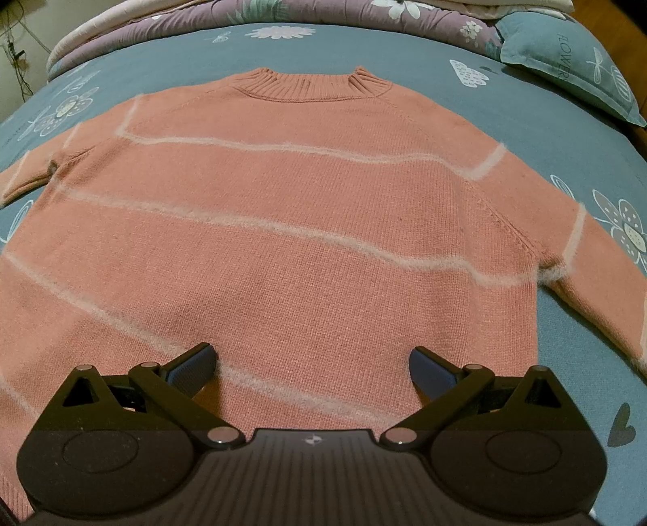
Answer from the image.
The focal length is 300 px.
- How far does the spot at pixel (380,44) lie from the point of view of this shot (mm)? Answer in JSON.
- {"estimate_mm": 439}
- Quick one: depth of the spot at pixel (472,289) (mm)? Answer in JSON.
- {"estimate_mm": 155}
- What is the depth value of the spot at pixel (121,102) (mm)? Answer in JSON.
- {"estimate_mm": 333}
